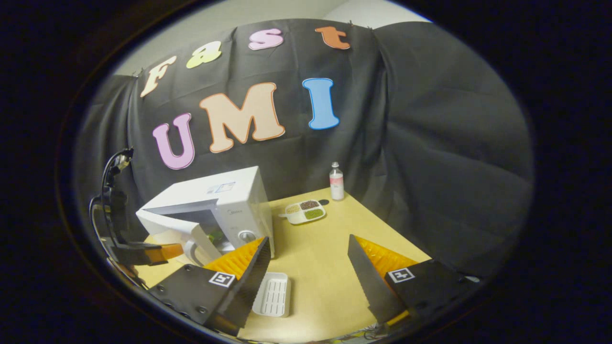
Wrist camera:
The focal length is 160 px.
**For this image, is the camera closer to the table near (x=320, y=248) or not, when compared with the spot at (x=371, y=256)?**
No

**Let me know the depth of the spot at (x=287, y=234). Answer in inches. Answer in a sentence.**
The range from the camera to the spot at (x=287, y=234) is 19.5 inches.

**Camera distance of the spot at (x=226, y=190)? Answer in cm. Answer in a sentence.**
The camera sees the spot at (x=226, y=190) at a depth of 34.6 centimetres.

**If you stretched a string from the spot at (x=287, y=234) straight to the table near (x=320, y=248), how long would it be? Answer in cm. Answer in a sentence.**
The direct distance between the spot at (x=287, y=234) and the table near (x=320, y=248) works out to 14.0 centimetres.

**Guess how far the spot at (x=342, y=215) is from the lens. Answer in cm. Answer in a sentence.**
In camera coordinates, the spot at (x=342, y=215) has a depth of 54.5 centimetres.

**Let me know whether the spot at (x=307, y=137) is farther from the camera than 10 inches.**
Yes

